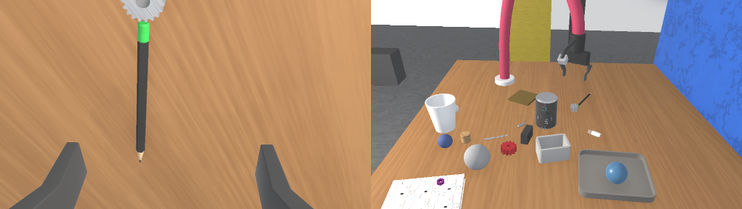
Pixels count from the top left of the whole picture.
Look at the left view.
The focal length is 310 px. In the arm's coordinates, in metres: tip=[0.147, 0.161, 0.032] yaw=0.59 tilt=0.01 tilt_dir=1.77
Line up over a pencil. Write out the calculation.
Pencil: pixel (142, 85)
Going straight down, the gripper lands at: (179, 46)
Offset right in the image ≈ -0.029 m
Offset up in the image ≈ -0.031 m
Image right, in the arm's axes = (cos(yaw), sin(yaw)) = (cos(0.59), sin(0.59)) = (0.831, 0.556)
Image up, in the arm's axes = (-sin(yaw), cos(yaw)) = (-0.556, 0.831)
Move = offset right · image right + offset up · image up = -0.029 · (0.831, 0.556) + (-0.031) · (-0.556, 0.831) = (-0.007, -0.042) m
Goal = tip + move = (0.147, 0.161) + (-0.007, -0.042) = (0.140, 0.119) m
Distance to move = √((-0.007)² + (-0.042)²) = 0.043 m
Lined up before the move (within 0.02 m)? 0.043 ≥ 0.02, so no
